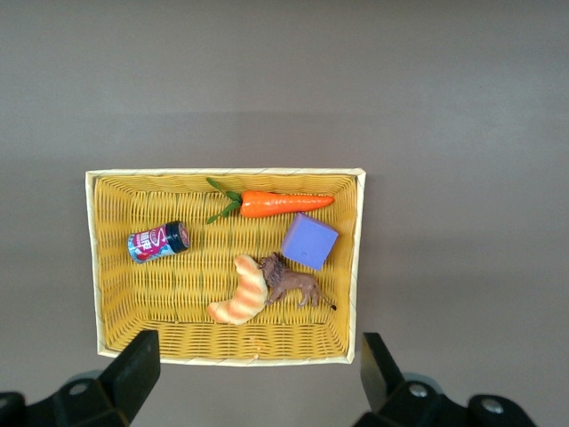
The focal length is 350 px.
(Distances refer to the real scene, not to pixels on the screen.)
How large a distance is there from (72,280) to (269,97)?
439mm

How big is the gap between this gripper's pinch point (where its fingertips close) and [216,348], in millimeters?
410

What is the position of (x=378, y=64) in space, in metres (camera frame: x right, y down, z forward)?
(0.140, -0.229, 0.522)

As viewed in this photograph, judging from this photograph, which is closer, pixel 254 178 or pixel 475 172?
pixel 254 178

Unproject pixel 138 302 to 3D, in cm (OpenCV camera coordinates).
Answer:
(-24.6, 14.6, 56.7)

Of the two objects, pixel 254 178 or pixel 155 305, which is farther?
pixel 155 305

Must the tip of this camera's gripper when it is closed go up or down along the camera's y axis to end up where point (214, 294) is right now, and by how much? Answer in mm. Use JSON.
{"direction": "down", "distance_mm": 71}

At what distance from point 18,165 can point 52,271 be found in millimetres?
177

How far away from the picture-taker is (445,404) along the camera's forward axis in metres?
0.102

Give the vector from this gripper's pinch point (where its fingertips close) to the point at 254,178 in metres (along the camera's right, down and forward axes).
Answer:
(-0.034, -0.111, 0.321)

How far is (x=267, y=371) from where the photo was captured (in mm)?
587

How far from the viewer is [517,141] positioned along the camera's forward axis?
53.9 centimetres

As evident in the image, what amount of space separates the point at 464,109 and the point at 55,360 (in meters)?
0.790

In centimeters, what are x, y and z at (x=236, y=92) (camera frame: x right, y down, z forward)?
(-7.6, -18.8, 52.6)

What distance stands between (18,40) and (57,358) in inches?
20.19

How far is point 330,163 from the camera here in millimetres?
541

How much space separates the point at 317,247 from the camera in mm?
492

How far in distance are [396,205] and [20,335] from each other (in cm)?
66.3

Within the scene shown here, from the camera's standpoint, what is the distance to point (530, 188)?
54.9 cm

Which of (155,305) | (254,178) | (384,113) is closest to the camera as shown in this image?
(254,178)

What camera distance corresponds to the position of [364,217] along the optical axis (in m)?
0.552

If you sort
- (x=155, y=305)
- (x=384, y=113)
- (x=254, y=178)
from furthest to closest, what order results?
(x=155, y=305), (x=384, y=113), (x=254, y=178)

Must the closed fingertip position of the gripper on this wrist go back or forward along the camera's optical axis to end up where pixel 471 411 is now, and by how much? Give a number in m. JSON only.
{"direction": "back", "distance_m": 0.068}

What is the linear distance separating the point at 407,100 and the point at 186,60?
1.128 ft

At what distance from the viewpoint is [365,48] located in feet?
1.700

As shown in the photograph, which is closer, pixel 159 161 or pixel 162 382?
pixel 159 161

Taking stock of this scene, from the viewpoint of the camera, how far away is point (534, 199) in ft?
1.808
